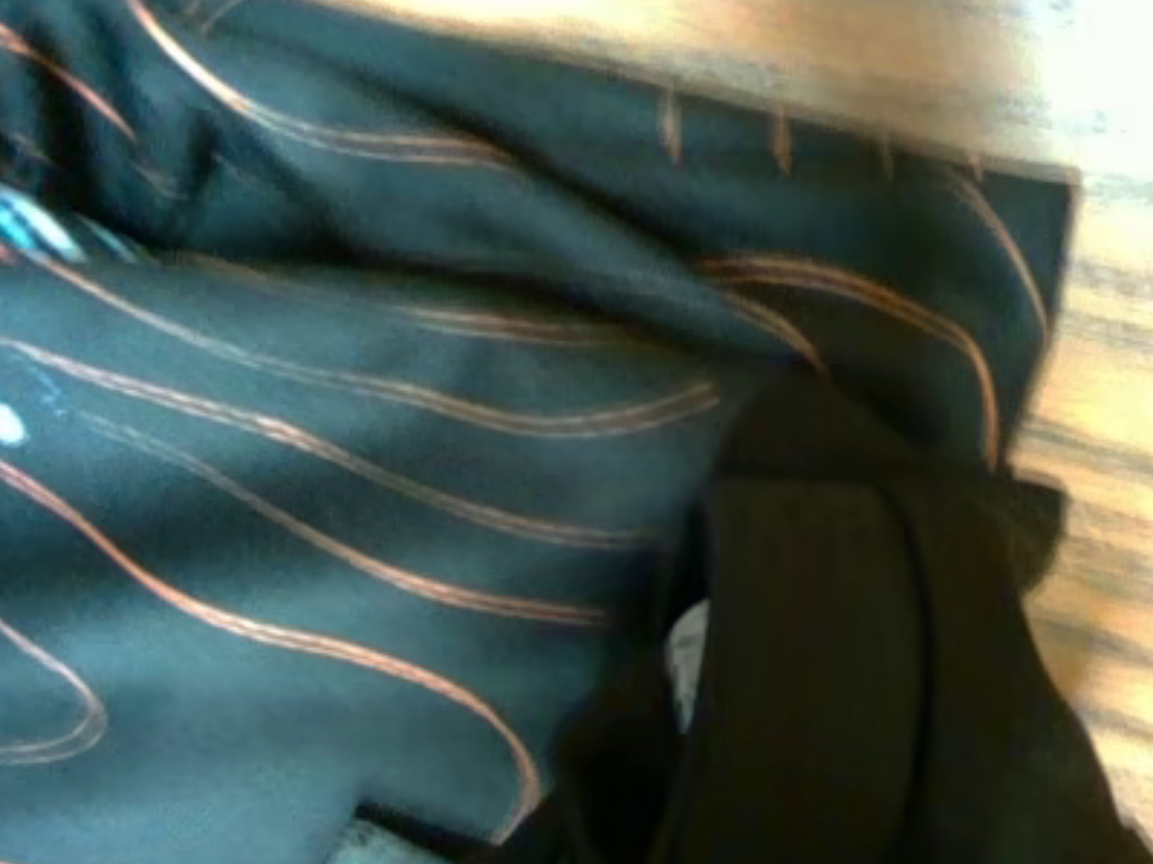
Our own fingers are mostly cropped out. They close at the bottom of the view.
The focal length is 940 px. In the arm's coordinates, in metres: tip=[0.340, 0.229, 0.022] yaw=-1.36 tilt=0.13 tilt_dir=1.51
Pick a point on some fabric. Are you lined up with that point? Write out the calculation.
Fabric: at (261, 434)
Spot straight below the gripper: (737, 684)
Error right in the picture: about -0.060 m
Error up in the picture: about 0.030 m
Picture right, in the arm's axes = (cos(yaw), sin(yaw)) = (cos(-1.36), sin(-1.36)) = (0.209, -0.978)
Picture up, in the arm's axes = (-sin(yaw), cos(yaw)) = (0.978, 0.209)
Move = error right * picture right + error up * picture up = -0.060 * (0.209, -0.978) + 0.030 * (0.978, 0.209) = (0.017, 0.065) m
Goal = tip + move = (0.340, 0.229) + (0.017, 0.065) = (0.357, 0.294) m
Distance to move = sqrt(0.017^2 + 0.065^2) = 0.067 m
Lined up (within 0.02 m)? 0.067 >= 0.02, so no
